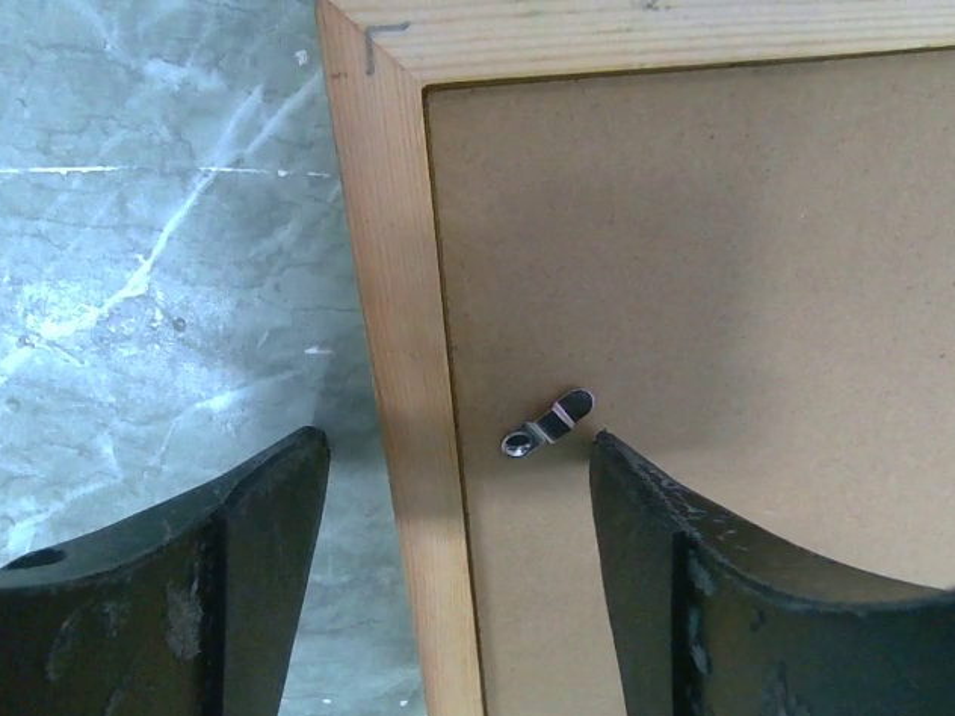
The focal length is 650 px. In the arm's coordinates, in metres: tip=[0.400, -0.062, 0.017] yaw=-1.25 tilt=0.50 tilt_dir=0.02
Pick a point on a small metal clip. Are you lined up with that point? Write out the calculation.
Small metal clip: pixel (547, 429)
Spot straight below the gripper: (455, 442)
Gap right in the image ≈ 0.021 m
Gap up in the image ≈ 0.003 m
Image right, in the arm's axes = (cos(yaw), sin(yaw)) = (cos(-1.25), sin(-1.25)) = (0.315, -0.949)
Image up, in the arm's axes = (-sin(yaw), cos(yaw)) = (0.949, 0.315)
Move = gap right × image right + gap up × image up = 0.021 × (0.315, -0.949) + 0.003 × (0.949, 0.315) = (0.009, -0.019) m
New position = tip + move = (0.400, -0.062) + (0.009, -0.019) = (0.409, -0.081) m
Distance to move = √(0.009² + (-0.019)²) = 0.021 m
Lined up (within 0.02 m)? 0.021 ≥ 0.02, so no
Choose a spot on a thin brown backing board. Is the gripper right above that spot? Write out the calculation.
Thin brown backing board: pixel (792, 249)
Spot straight below the gripper: (455, 442)
Gap right in the image ≈ 0.072 m
Gap up in the image ≈ 0.045 m
Image right, in the arm's axes = (cos(yaw), sin(yaw)) = (cos(-1.25), sin(-1.25)) = (0.315, -0.949)
Image up, in the arm's axes = (-sin(yaw), cos(yaw)) = (0.949, 0.315)
Move = gap right × image right + gap up × image up = 0.072 × (0.315, -0.949) + 0.045 × (0.949, 0.315) = (0.065, -0.054) m
New position = tip + move = (0.400, -0.062) + (0.065, -0.054) = (0.465, -0.116) m
Distance to move = √(0.065² + (-0.054)²) = 0.085 m
Lined up (within 0.02 m)? 0.085 ≥ 0.02, so no
